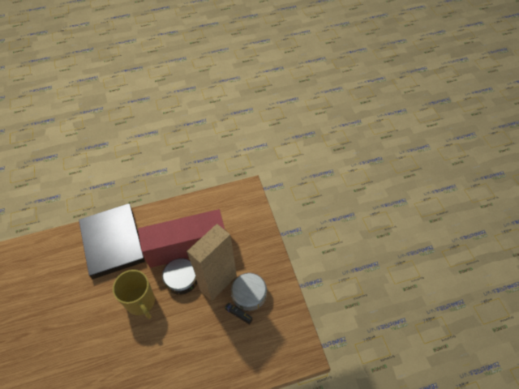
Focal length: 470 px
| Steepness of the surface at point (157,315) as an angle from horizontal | 0° |
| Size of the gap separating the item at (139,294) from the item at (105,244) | 6 centimetres |
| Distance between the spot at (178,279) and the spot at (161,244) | 9 centimetres |
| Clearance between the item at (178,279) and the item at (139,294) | 3 centimetres |
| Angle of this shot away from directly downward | 33° |
